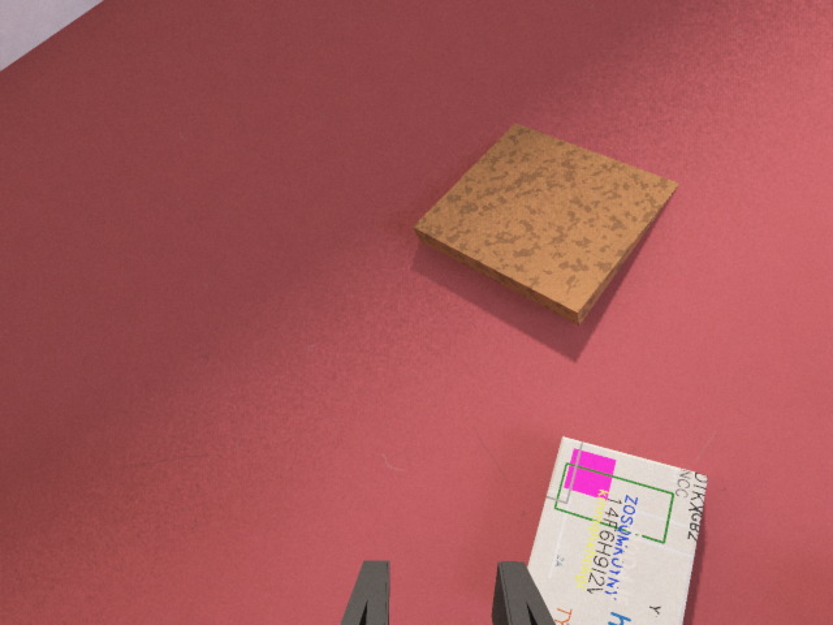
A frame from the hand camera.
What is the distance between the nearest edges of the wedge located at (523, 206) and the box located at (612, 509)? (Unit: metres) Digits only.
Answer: 0.041
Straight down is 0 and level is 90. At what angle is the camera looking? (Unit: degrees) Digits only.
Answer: 32
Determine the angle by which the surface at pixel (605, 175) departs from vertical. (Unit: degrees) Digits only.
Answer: 82
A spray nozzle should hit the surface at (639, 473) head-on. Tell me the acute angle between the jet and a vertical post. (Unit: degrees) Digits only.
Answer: 0
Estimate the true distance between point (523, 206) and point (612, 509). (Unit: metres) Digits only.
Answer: 0.112
